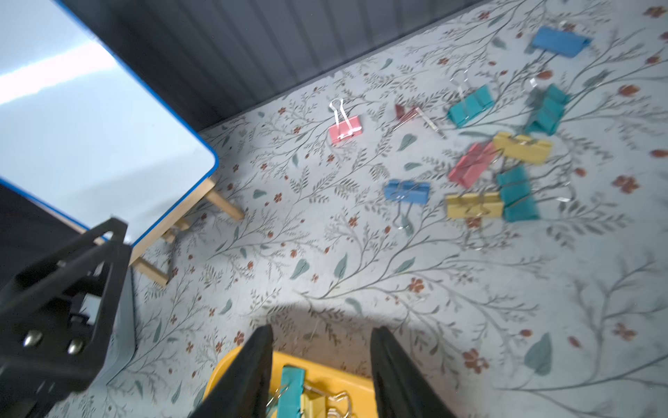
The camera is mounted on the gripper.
Query: which way in the cam pic up or down so the jaws face the yellow clip seen at column 530, row 150
Return JSON.
Result: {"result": "up"}
Query: What distance along the pointing axis separates the jaws from the pink clip seen at column 474, row 163? (in centimetres) Round it. Return JSON.
Result: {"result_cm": 20}
Query: how far left right up down to get on the pink clip seen at column 474, row 163
(in centimetres) Round it. Return JSON. Count right and up as positive.
Result: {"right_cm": 17, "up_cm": 1}
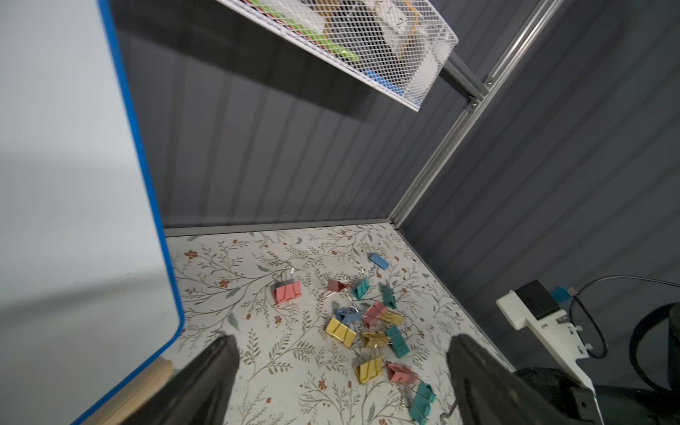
Query: which way in the cam pic up or down so the jaws face the pink clip seen at column 400, row 374
Return JSON.
Result: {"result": "down"}
Query: What distance along the pointing axis separates the jaws from the teal clip seen at column 397, row 343? (in centimetres) Round it. Return JSON.
Result: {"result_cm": 24}
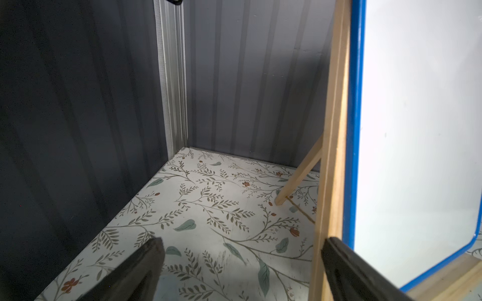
Query: which way in the cam pic up or down so the jaws face the blue-framed whiteboard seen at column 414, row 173
Return JSON.
Result: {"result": "up"}
Query: What distance along the pointing axis separates the jaws from the blue-framed whiteboard? (in centimetres) Round it. Return JSON.
Result: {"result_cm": 5}
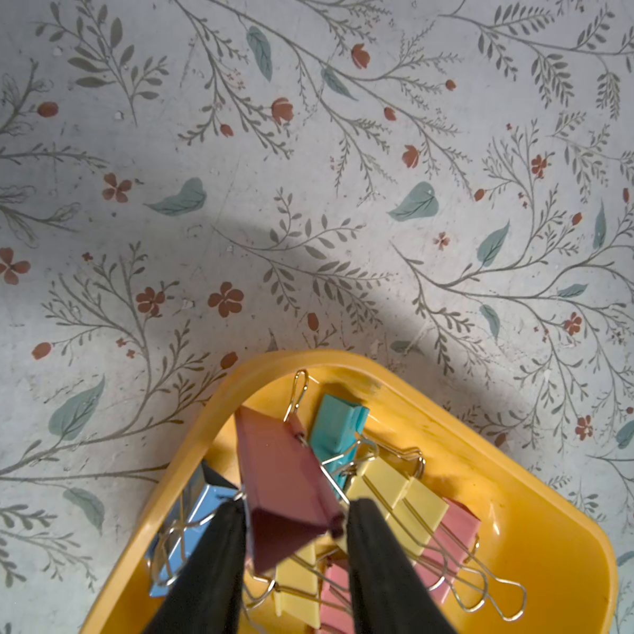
Query: What distance along the pointing axis separates the jaws from the teal clip seen at column 339, row 421? (in centimetres) Round it. Return JSON.
Result: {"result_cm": 8}
